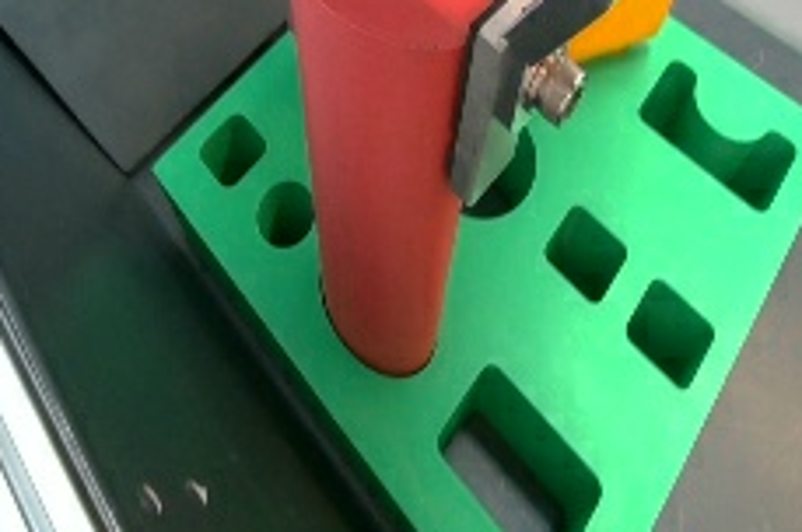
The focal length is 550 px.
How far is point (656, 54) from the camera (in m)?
0.279
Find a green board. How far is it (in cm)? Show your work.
Location: (607, 295)
Edges: (329, 418), (769, 88)
Size in the image = √((769 - 329)² + (418 - 88)²) = 550 px
Real size ≈ 24.4 cm
Depth = focal length × real size / size in the image = 550 × 24.4 / 550 = 24.4 cm
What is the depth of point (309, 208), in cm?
26.6
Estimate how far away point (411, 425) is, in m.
0.215
